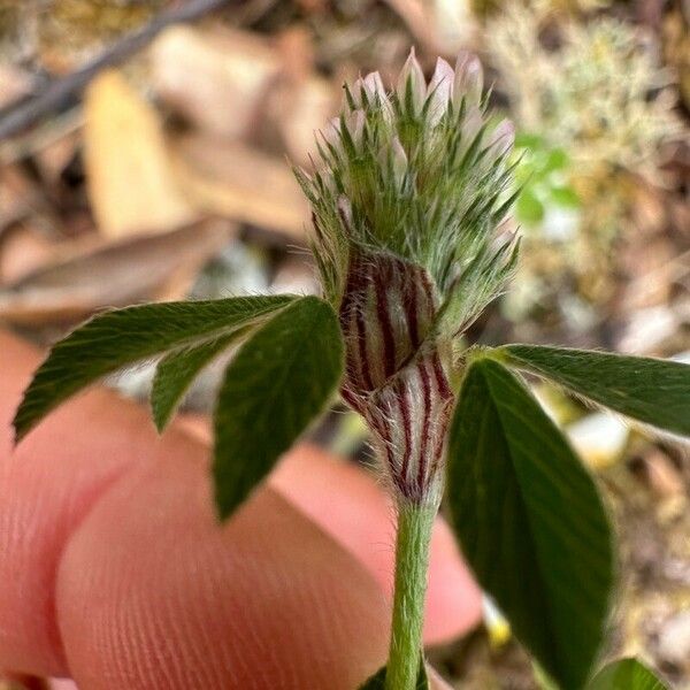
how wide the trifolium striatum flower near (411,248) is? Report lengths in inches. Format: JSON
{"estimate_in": 0.3}

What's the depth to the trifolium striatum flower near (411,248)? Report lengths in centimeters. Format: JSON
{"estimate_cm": 5.2}

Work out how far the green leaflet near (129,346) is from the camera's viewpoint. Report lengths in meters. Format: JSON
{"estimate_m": 0.052}

